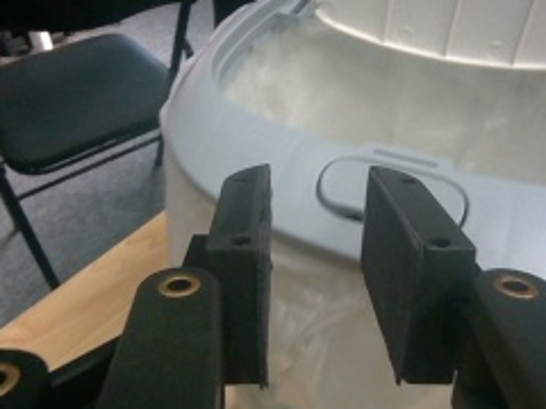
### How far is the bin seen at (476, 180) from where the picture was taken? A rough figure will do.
about 14 centimetres

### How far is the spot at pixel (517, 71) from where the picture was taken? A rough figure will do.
about 24 centimetres

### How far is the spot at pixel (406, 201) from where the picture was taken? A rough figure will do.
about 9 centimetres

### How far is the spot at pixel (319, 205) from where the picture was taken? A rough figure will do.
about 14 centimetres

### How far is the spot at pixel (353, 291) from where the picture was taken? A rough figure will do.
about 14 centimetres

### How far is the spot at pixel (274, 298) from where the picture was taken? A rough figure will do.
about 15 centimetres

